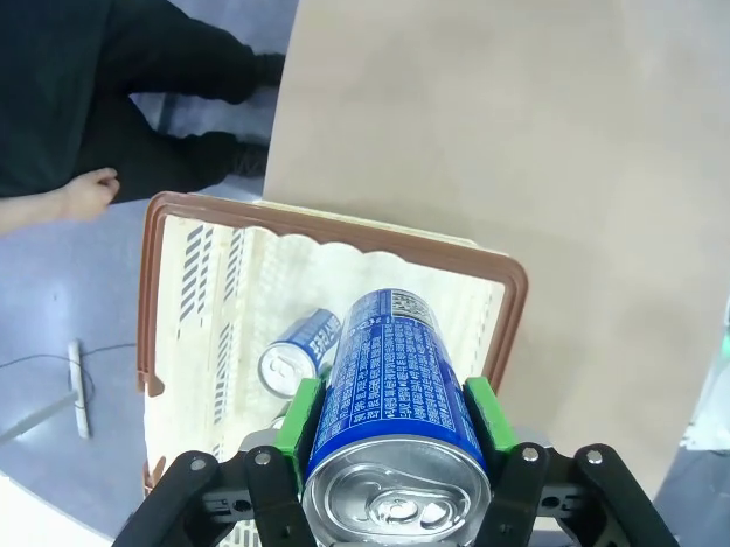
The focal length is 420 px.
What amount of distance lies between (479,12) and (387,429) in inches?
18.17

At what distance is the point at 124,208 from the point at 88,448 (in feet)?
3.912

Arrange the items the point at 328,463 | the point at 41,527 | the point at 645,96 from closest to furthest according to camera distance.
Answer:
1. the point at 328,463
2. the point at 645,96
3. the point at 41,527

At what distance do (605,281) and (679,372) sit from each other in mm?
175

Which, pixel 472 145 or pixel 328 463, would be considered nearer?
pixel 328 463

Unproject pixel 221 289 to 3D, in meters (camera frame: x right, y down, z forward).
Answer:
(-0.136, 0.015, 0.387)

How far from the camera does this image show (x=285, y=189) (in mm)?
452

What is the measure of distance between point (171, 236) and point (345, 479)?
24.2 centimetres

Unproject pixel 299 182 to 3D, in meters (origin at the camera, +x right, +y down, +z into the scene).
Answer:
(-0.071, -0.099, 0.449)

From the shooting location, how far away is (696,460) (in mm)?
1233

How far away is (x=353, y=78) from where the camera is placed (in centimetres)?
42.6

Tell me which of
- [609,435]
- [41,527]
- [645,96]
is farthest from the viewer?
[41,527]

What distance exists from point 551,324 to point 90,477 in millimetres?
2235

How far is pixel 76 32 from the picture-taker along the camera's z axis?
0.431m

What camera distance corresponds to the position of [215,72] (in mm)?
863

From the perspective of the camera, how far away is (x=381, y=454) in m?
0.094

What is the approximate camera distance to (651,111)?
386mm

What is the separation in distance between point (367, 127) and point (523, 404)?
357 mm

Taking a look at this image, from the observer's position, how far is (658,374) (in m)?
0.428

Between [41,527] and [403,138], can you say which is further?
[41,527]

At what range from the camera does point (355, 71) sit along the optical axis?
42.5cm

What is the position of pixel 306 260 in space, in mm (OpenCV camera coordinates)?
(-64, -14, 460)

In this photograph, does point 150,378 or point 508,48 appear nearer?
point 150,378
